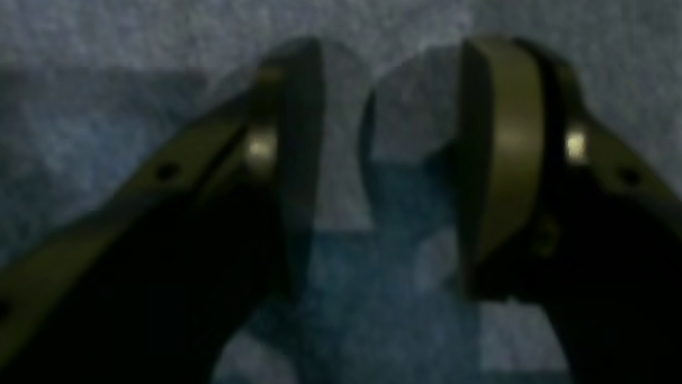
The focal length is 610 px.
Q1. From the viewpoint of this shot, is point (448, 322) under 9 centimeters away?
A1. no

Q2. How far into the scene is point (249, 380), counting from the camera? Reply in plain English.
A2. Looking through the camera, point (249, 380) is about 13.6 centimeters away.

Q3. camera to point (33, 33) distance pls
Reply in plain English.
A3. The depth of point (33, 33) is 11.9 centimeters.

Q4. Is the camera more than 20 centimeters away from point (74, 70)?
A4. no

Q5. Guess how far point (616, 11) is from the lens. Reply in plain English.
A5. Point (616, 11) is at a depth of 11.5 centimeters.

